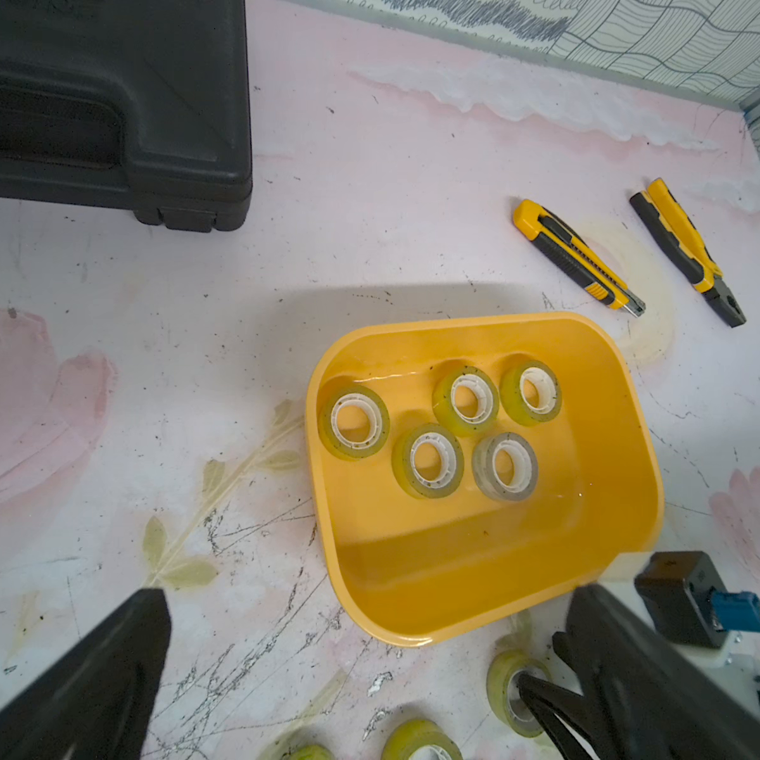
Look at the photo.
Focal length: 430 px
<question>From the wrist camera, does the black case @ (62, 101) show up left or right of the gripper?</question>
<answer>Left</answer>
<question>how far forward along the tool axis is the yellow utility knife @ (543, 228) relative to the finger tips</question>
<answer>Roughly 34.1 centimeters</answer>
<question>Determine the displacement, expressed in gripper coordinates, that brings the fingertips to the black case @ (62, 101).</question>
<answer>Left 17.1 centimeters, up 10.6 centimeters and forward 21.2 centimeters</answer>
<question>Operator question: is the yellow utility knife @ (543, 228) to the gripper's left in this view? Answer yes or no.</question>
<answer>No</answer>
